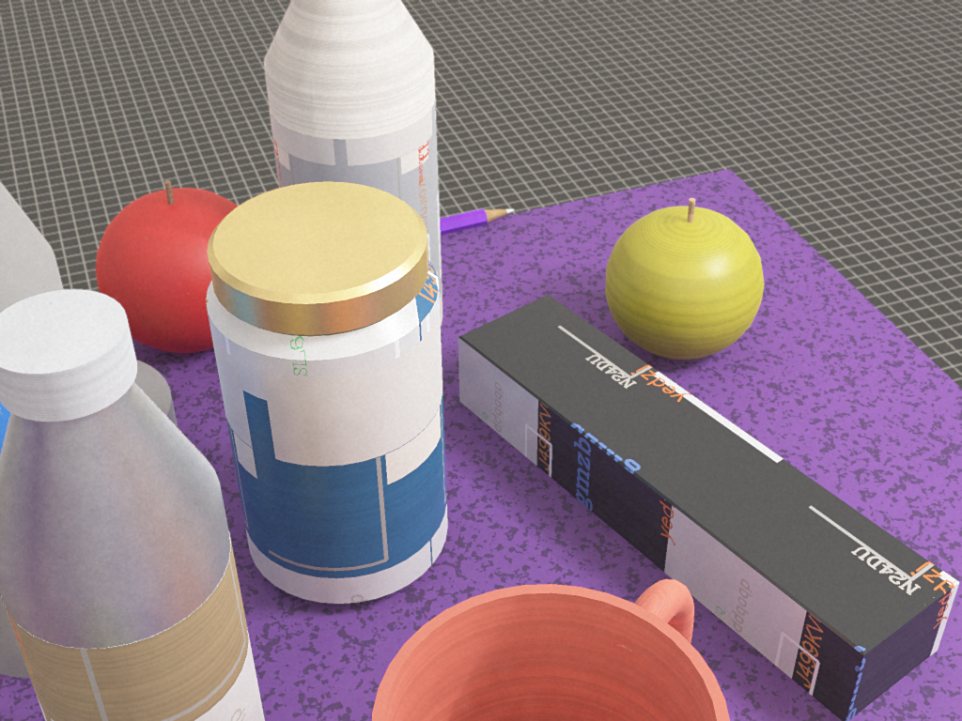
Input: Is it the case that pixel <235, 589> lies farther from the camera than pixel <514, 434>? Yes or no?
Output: No.
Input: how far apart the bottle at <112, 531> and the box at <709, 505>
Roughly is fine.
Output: 22 centimetres.
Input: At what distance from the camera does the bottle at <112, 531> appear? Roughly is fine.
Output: 28 centimetres.
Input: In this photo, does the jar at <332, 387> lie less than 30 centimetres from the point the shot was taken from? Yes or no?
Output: No.
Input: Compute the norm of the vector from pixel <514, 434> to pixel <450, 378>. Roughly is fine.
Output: 5 centimetres.
